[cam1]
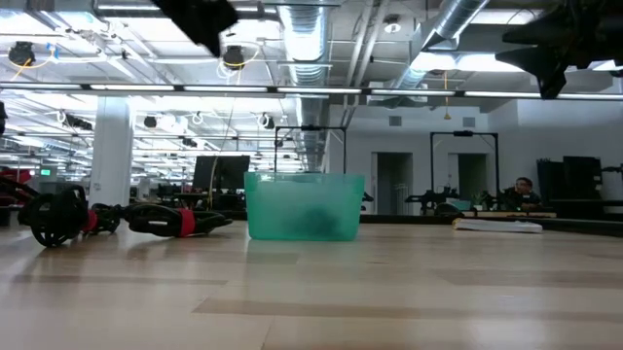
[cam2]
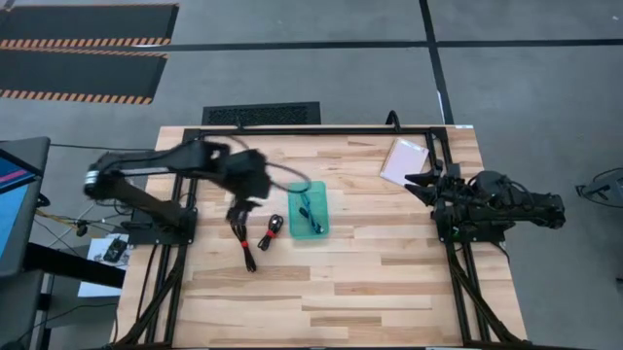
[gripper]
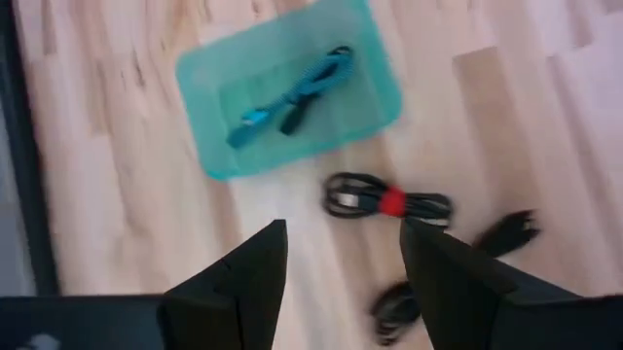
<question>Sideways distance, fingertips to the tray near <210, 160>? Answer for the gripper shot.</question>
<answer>left 12.7 cm</answer>
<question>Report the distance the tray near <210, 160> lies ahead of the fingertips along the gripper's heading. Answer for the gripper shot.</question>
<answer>23.9 cm</answer>
